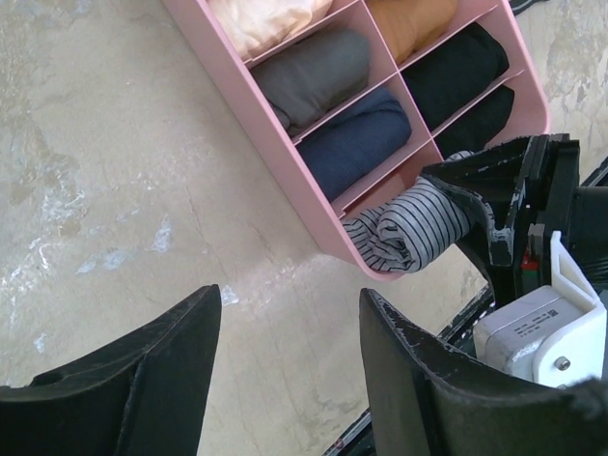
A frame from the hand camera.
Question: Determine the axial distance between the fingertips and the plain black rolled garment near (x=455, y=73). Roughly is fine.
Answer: 10 inches.

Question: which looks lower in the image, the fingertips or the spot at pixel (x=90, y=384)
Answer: The spot at pixel (x=90, y=384).

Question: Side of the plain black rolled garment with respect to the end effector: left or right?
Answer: Right.

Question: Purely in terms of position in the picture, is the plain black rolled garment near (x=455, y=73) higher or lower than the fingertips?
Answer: Higher.

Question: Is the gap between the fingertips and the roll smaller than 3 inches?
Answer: No.

